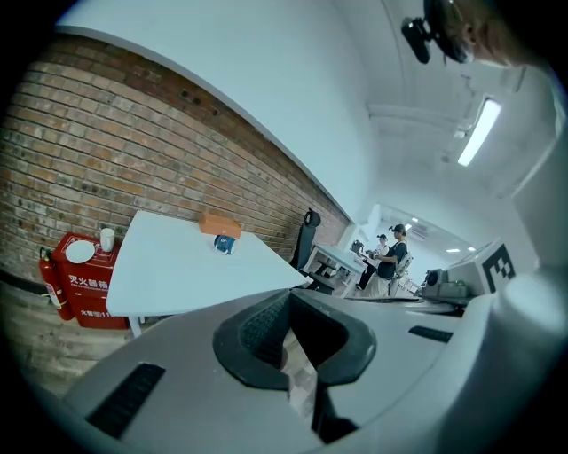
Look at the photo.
(1) Point to the cup, then give the depth in m.
Solution: column 224, row 244, 0.57 m
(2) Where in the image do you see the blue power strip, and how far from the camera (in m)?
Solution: This photo doesn't show any blue power strip.
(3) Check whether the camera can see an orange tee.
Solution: No.
